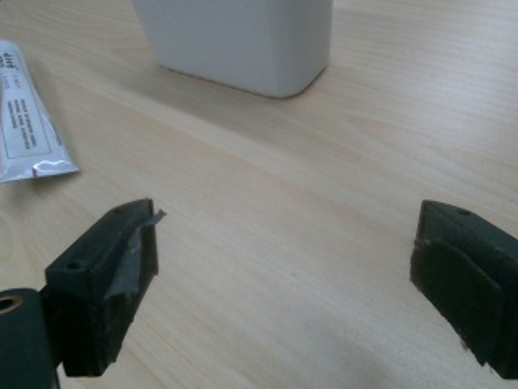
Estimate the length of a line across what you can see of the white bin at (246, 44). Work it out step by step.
Real span ≈ 13.9 cm
Edge pixels: (152, 48), (327, 48)
Span in the image = 327 - 152 = 175 px
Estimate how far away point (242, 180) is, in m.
0.211
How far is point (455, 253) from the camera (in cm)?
7.7
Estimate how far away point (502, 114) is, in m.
0.214
